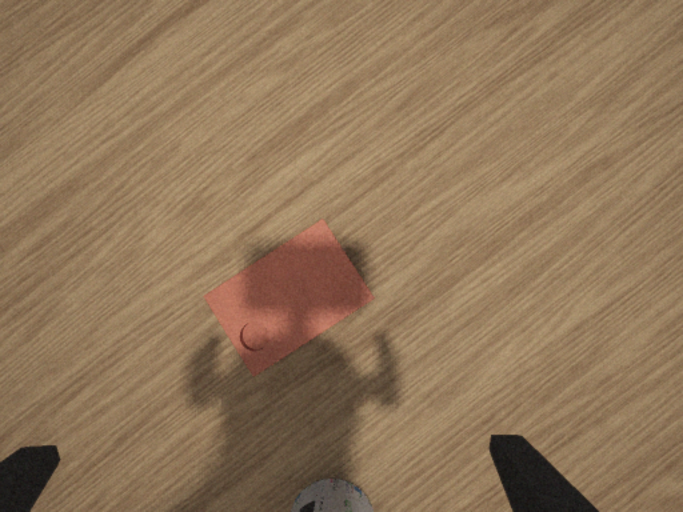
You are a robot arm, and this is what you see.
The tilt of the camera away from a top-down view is 3 deg.
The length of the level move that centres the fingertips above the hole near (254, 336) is 5.8 cm.
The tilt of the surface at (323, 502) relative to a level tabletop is 90 deg.
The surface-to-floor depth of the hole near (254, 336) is 0.8 cm.
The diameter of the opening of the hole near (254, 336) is 2.2 cm.
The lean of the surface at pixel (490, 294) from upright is 90 deg.
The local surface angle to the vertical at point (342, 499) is 0 deg.
